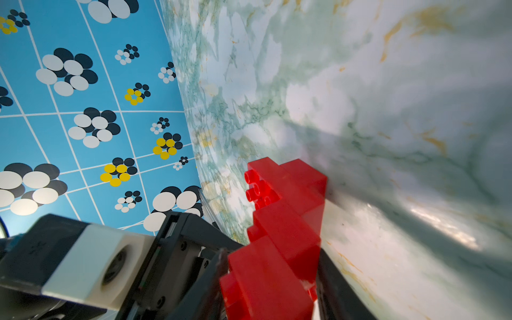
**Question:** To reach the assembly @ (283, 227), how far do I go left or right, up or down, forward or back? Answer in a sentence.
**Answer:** Move the gripper 0.3 inches to the right, 1.0 inches up and 0.1 inches back.

